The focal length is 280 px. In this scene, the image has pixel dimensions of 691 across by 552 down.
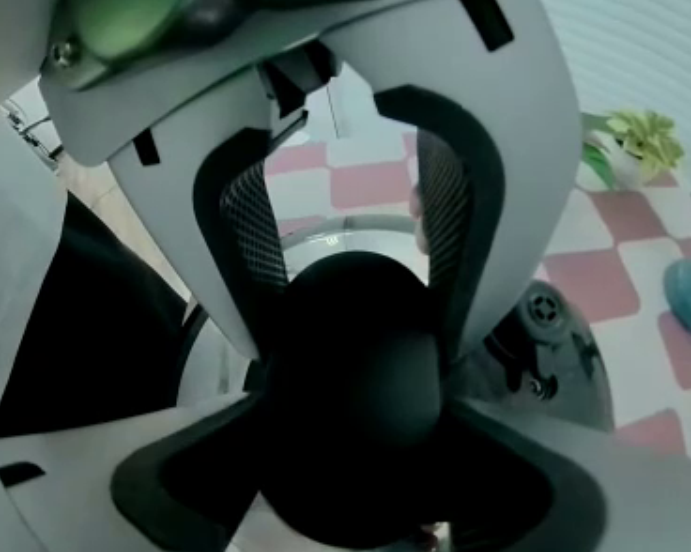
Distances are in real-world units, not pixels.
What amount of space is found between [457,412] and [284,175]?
29.9 cm

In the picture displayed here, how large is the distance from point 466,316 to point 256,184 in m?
0.093

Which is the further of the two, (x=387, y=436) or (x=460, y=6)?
(x=387, y=436)

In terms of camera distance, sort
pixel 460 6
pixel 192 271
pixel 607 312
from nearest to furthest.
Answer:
pixel 460 6 < pixel 192 271 < pixel 607 312

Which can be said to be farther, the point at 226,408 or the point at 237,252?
the point at 237,252

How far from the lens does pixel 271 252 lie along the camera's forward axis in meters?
0.119

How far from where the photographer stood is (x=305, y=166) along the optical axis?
31.0 cm

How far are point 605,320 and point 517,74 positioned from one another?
8.69 inches

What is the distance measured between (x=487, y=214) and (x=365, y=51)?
0.051 m

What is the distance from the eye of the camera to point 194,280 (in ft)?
0.323

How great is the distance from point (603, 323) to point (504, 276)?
17.6 centimetres

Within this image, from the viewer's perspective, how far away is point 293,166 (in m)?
0.315

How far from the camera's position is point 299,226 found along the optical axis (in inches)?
10.38

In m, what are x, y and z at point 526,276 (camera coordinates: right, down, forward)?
(0.059, 0.001, 0.084)

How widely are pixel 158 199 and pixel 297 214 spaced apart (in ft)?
0.649

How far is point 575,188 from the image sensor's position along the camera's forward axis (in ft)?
0.783

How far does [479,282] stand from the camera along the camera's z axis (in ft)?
0.281

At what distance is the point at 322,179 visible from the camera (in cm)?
29.5

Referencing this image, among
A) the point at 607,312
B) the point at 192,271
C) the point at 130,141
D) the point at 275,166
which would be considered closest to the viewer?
the point at 130,141

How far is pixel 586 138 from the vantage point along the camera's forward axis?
17.6 cm

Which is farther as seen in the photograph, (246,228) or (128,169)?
(246,228)

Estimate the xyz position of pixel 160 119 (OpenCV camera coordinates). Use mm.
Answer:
(-49, -41, 62)

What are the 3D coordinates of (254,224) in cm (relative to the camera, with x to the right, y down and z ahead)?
(-3.6, -2.0, 10.7)
